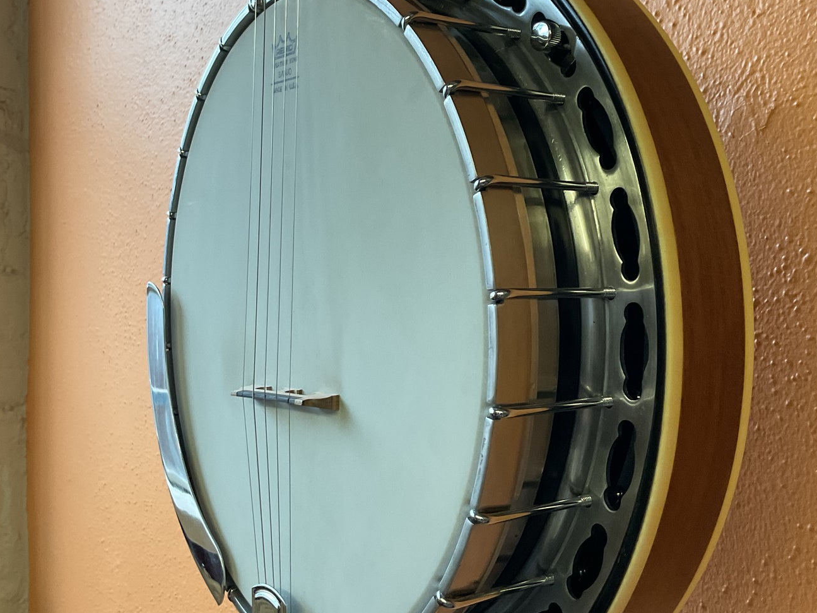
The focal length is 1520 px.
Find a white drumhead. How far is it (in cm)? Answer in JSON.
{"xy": [341, 322], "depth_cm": 63.4}
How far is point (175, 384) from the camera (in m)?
0.758
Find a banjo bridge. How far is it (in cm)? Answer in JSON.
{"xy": [292, 398], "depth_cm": 64.6}
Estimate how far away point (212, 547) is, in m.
0.715
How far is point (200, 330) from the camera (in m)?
0.736
